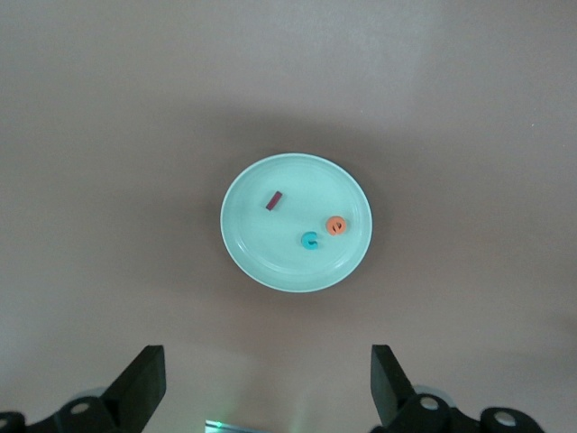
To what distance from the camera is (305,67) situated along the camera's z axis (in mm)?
403

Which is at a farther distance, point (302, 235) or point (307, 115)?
point (302, 235)

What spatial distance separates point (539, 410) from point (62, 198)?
0.818 meters

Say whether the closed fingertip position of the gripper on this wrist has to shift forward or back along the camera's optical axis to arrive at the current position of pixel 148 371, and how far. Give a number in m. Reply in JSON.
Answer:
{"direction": "back", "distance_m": 0.032}

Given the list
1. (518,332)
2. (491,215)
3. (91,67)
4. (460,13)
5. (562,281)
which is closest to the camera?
(460,13)

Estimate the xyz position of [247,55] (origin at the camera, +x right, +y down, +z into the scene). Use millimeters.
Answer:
(-51, -191, 403)

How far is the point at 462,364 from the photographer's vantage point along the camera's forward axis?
21.71 inches

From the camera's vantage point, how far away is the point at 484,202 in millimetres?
448

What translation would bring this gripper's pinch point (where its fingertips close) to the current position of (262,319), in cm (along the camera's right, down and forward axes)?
(-3.4, 9.3, 38.3)

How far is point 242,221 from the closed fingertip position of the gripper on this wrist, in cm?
32.3

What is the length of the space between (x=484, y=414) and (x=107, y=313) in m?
0.595

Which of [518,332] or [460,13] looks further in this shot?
[518,332]

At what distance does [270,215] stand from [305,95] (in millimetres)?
160

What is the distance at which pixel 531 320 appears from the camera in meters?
0.511

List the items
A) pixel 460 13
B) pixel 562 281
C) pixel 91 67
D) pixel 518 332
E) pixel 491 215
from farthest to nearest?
pixel 518 332 → pixel 562 281 → pixel 491 215 → pixel 91 67 → pixel 460 13

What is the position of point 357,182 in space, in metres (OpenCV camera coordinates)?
(0.085, -0.049, 0.452)

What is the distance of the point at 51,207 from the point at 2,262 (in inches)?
5.71

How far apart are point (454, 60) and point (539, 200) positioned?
0.690 feet

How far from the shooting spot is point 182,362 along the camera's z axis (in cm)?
59.5

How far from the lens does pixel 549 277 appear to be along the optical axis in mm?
481

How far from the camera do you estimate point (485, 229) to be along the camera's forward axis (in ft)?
1.516

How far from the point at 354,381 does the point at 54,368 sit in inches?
21.09

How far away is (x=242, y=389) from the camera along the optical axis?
0.608 m

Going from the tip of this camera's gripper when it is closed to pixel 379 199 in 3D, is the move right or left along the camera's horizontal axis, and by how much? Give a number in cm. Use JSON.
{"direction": "right", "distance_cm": 12.5}

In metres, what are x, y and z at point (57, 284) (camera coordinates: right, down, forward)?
(-0.373, 0.102, 0.551)

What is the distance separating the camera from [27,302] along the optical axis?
1.873 feet

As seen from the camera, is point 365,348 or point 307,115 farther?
point 365,348
